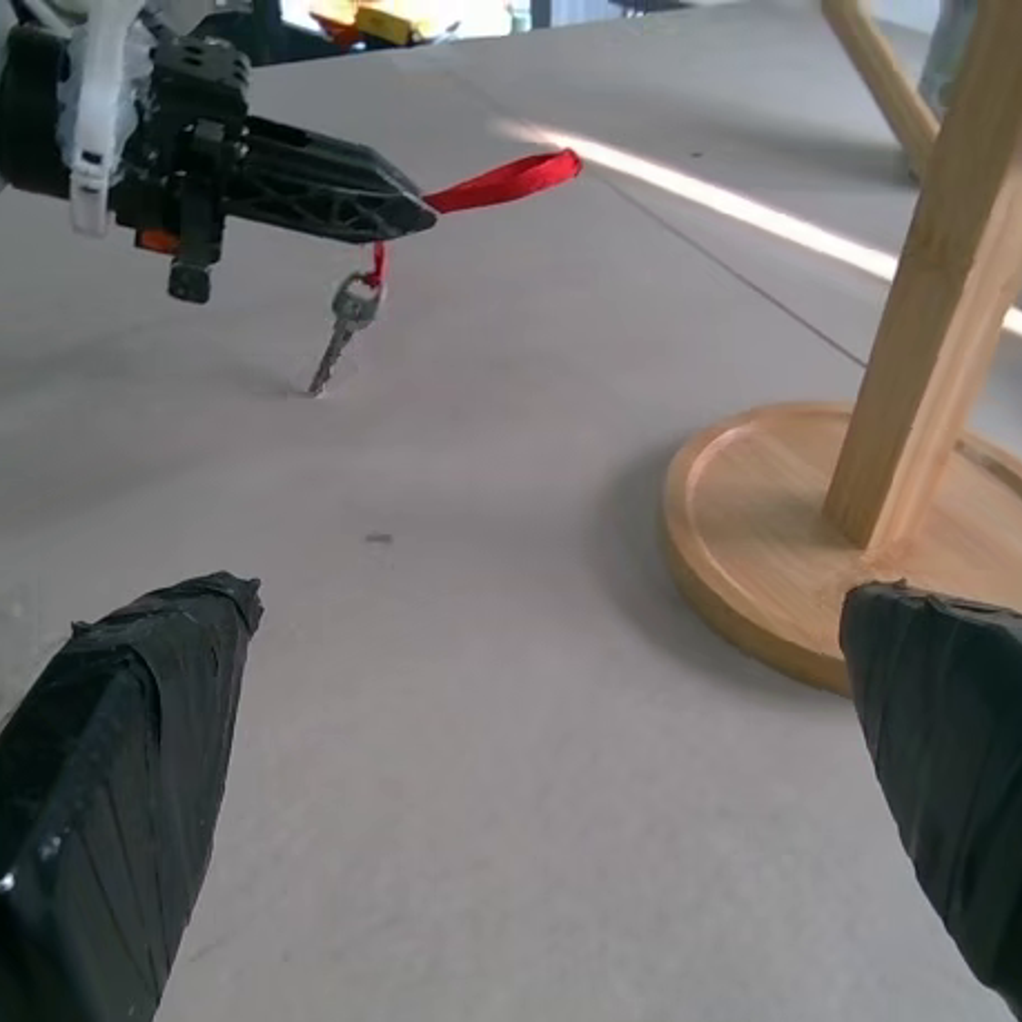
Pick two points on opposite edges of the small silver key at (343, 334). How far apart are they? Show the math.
Physical span: about 4.7 cm
Endpoints: (324, 388), (366, 275)
Apparent span = sqrt((366 - 324)^2 + (388 - 275)^2) = 121 px
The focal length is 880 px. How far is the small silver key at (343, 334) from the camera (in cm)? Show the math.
Depth = focal length * physical span / apparent span = 880 * 4.7 / 121 = 34.2 cm
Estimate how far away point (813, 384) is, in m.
0.346
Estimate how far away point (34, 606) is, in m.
0.266
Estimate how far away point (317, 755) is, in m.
0.228
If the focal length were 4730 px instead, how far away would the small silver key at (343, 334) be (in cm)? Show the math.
Depth = focal length * physical span / apparent span = 4730 * 4.7 / 121 = 183.7 cm
